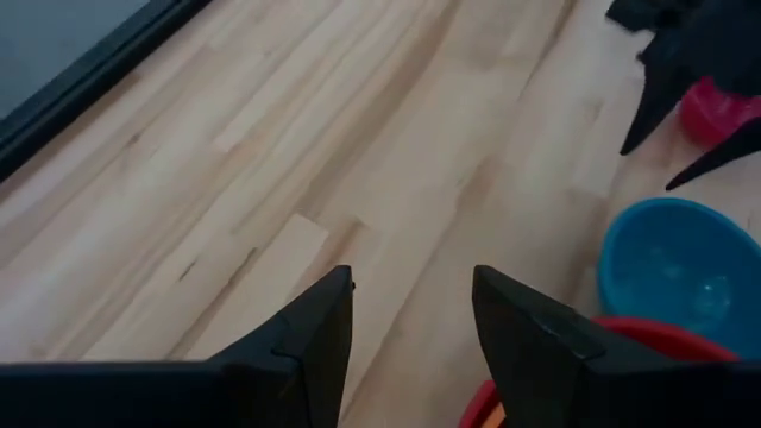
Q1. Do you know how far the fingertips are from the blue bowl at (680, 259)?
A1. 36.1 cm

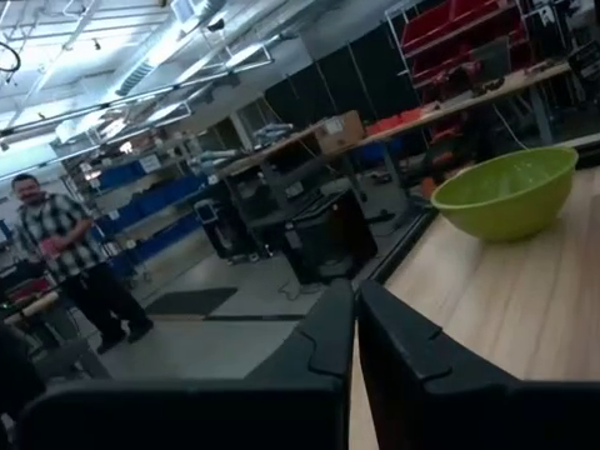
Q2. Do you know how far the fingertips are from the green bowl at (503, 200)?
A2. 41.1 cm

